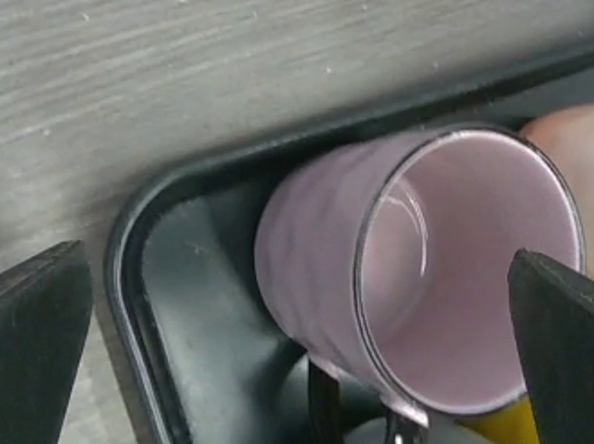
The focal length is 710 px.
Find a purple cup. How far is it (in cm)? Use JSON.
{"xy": [390, 239], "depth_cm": 28.5}
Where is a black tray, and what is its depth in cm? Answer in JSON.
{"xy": [219, 369], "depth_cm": 26.4}
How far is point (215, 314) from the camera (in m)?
0.26
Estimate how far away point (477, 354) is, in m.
0.24
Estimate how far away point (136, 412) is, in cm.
25.3
